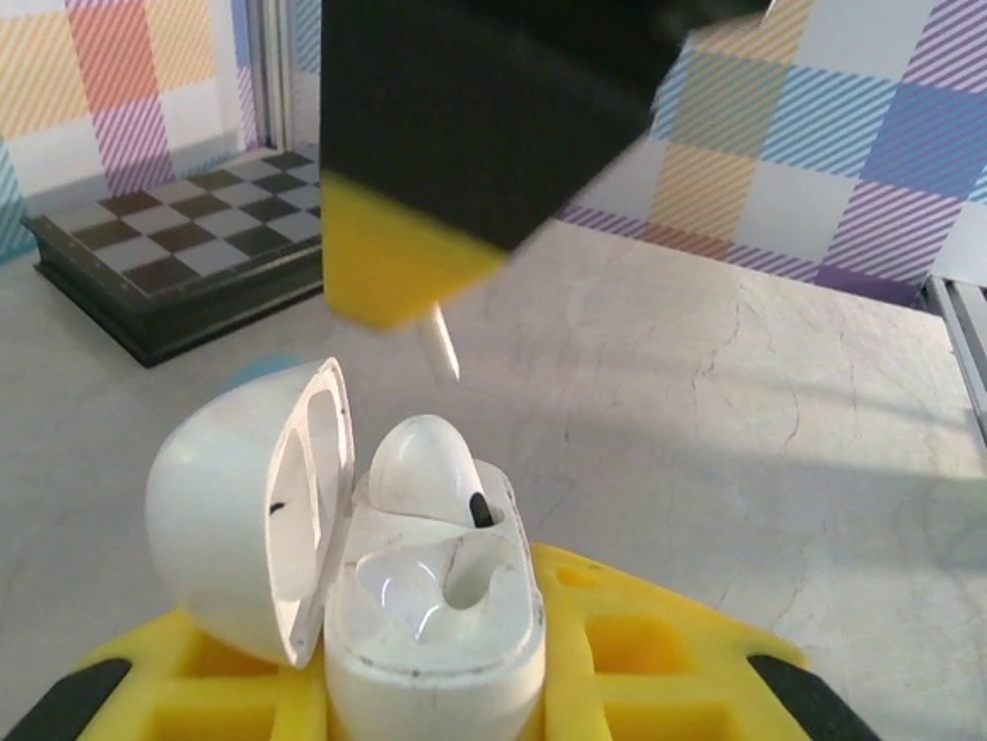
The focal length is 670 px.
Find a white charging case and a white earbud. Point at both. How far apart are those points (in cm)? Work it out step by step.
White charging case: pixel (279, 460), depth ≈ 6.0 cm
White earbud: pixel (424, 475), depth ≈ 7.7 cm
Offset across the image ≈ 1.4 cm
Depth offset = 7.7 - 6.0 = 1.7 cm
Straight-line distance = sqrt(offset across the image^2 + depth offset^2) = sqrt(1.4^2 + 1.7^2) = 2.2 cm
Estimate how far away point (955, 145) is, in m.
0.575
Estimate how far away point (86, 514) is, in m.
0.337
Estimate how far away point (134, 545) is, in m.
0.324
